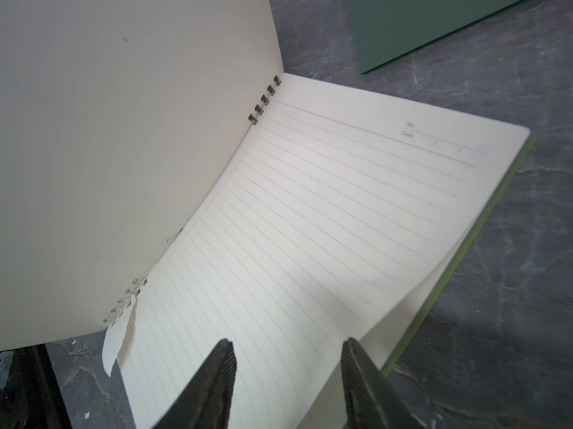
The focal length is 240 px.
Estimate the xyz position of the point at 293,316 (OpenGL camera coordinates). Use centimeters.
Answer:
(0.4, -5.5, -13.9)

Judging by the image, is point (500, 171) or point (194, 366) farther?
point (194, 366)

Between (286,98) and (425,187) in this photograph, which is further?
(286,98)

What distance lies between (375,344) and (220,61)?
0.185 meters

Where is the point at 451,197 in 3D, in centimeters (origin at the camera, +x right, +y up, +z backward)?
(8.4, 0.8, -12.2)

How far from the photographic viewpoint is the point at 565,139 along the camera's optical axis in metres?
0.110

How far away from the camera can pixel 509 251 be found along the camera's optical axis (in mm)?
106

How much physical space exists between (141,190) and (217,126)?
7.0 cm

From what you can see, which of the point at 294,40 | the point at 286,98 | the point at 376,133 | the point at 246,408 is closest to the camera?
the point at 246,408

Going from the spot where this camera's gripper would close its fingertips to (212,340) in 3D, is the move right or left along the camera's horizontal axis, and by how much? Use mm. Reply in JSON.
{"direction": "left", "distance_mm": 50}

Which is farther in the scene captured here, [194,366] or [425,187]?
[194,366]

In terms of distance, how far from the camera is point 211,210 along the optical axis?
202 mm

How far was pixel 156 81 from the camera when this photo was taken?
142mm

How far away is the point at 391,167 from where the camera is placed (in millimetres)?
142

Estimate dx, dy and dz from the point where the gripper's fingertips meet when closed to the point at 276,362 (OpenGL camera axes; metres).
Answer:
(-0.007, -0.027, -0.040)

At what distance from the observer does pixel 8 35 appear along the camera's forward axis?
0.317 feet

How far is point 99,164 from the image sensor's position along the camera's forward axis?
0.465 ft

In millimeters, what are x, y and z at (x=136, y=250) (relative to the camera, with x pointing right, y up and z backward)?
(-116, -26, -188)

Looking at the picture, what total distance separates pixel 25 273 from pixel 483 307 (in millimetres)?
242

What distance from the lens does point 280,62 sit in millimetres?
203

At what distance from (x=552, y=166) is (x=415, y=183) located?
55 mm

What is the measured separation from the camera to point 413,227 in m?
0.126

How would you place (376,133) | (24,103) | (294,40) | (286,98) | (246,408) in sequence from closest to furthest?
(24,103), (246,408), (376,133), (286,98), (294,40)

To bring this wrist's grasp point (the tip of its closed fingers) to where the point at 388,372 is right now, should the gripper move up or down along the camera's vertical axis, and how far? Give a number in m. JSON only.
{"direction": "down", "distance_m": 0.018}

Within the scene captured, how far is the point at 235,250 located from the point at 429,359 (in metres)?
0.127

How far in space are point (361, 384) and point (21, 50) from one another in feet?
0.578

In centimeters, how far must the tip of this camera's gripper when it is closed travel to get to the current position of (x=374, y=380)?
3.5
